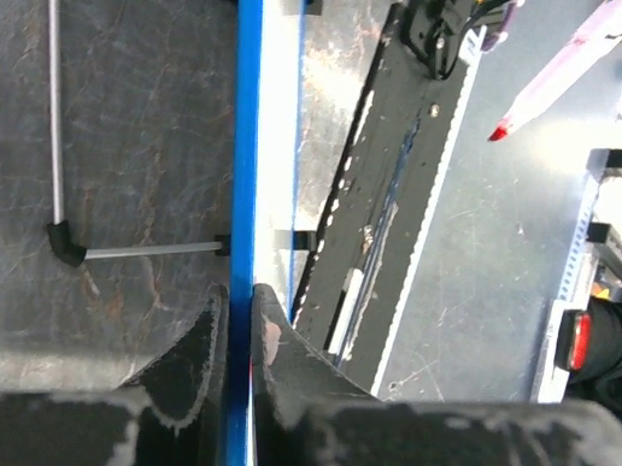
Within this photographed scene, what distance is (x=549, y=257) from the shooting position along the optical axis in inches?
27.21

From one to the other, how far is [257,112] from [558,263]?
0.687 m

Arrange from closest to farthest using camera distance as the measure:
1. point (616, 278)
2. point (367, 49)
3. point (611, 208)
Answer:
point (367, 49) → point (611, 208) → point (616, 278)

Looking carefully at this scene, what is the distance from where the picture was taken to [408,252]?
1.541ft

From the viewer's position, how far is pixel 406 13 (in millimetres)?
426

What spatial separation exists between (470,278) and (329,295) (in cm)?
21.0

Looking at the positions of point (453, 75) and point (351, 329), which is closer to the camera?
point (351, 329)

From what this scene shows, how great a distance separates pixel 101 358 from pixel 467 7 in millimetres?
416

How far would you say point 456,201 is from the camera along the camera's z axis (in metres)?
0.516

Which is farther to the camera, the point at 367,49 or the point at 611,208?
the point at 611,208

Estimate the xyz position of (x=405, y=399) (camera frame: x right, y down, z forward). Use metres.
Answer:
(0.087, 0.155, 0.501)

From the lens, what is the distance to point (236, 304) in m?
0.122

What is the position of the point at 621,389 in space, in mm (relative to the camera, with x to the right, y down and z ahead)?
(560, 286, 1020)

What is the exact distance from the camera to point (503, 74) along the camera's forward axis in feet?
1.808

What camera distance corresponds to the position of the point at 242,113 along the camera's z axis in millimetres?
122

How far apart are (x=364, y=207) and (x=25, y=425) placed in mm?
397

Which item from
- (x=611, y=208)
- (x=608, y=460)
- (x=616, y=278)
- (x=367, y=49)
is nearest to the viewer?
(x=608, y=460)

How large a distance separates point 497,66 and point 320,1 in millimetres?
254

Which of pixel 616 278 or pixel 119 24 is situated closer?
pixel 119 24

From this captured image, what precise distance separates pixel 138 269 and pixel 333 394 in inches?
9.14

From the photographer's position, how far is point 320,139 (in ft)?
1.238

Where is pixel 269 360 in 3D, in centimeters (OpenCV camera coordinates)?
(-0.7, 2.2, 8.9)

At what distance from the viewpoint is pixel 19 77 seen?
0.749ft
